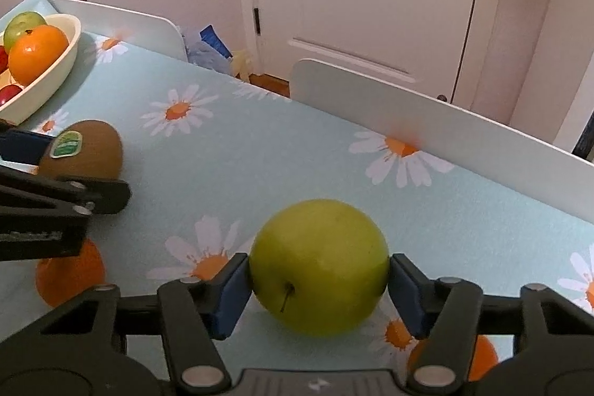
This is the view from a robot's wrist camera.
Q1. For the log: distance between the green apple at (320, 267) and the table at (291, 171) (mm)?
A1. 111 millimeters

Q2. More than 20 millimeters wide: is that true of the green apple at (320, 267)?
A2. yes

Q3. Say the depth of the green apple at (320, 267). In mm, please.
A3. 119 millimeters

